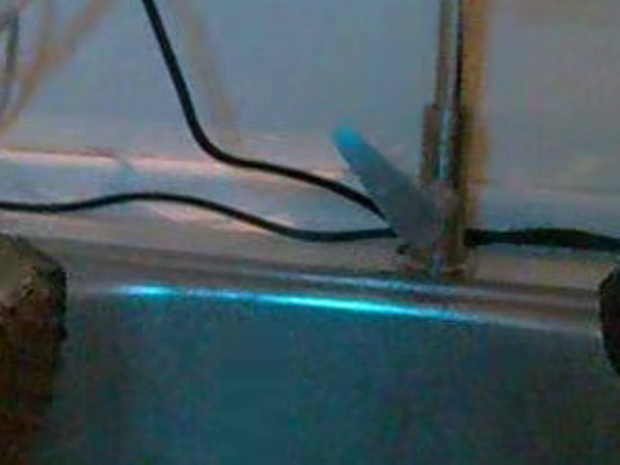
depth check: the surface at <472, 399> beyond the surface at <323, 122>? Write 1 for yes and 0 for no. 0
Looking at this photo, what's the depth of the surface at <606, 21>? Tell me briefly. It's about 44.1 centimeters away.
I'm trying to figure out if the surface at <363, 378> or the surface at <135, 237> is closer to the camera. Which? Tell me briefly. The surface at <363, 378>, I think.
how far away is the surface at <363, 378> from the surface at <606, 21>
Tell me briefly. approx 22.5 centimeters
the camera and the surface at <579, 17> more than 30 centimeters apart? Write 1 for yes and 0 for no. 1
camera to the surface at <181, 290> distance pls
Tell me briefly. That's 44.2 centimeters.
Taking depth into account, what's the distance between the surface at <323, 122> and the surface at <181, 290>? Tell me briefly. It's about 12.7 centimeters.
